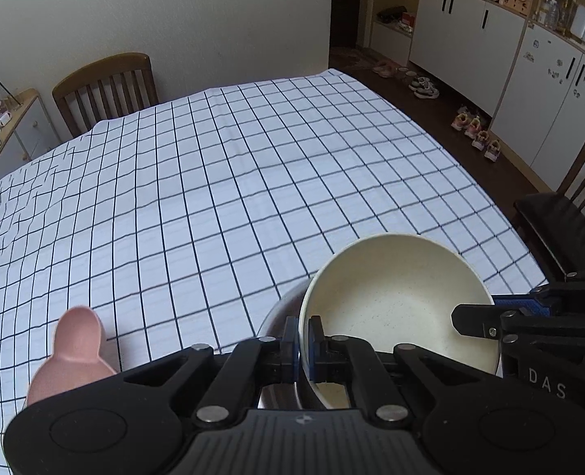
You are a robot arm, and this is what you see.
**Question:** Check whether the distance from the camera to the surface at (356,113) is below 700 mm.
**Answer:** Yep

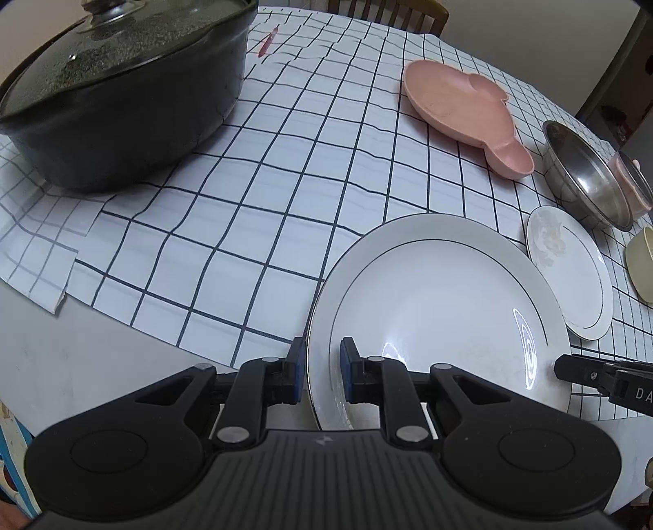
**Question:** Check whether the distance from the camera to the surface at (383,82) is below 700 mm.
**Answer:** Yep

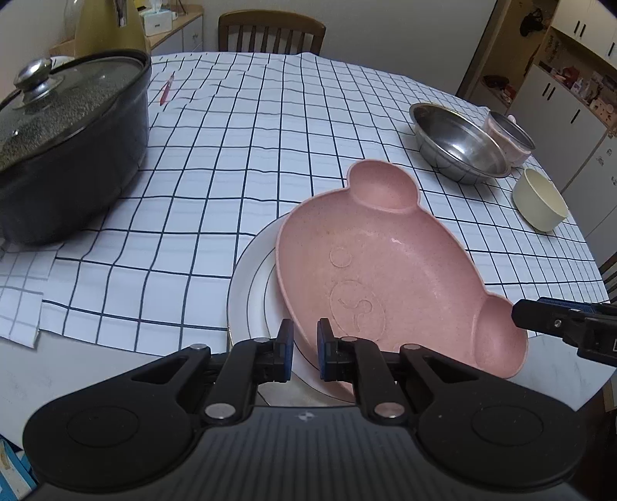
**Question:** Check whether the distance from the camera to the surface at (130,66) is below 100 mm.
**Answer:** Nope

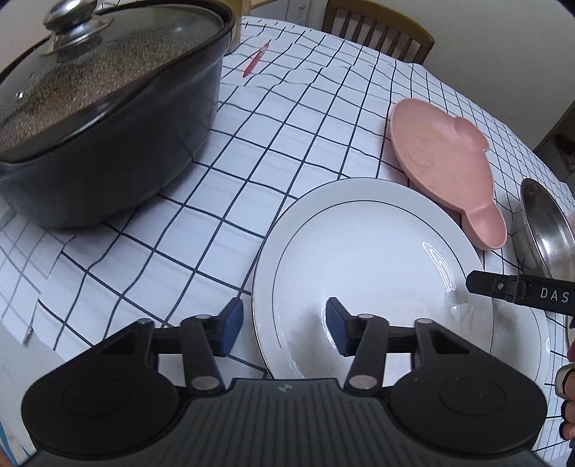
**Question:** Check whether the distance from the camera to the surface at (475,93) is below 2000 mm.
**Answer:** Yep

